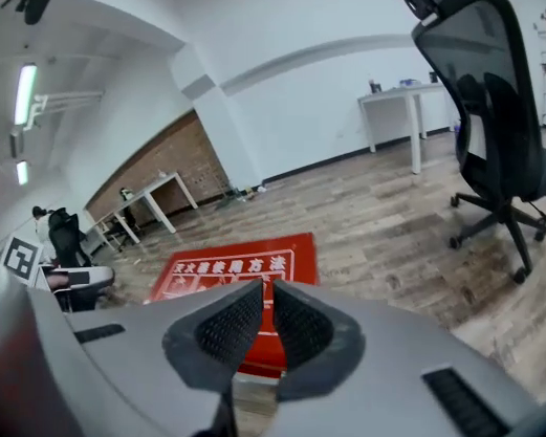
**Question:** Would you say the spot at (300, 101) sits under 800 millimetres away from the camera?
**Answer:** no

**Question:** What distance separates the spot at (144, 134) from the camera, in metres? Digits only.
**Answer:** 1.893

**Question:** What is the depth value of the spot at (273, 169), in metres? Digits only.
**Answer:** 2.199

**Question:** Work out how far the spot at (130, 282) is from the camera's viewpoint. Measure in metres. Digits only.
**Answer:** 1.368

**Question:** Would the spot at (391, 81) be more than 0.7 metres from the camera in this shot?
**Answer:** yes

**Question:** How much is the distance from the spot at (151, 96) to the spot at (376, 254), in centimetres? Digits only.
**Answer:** 314.2

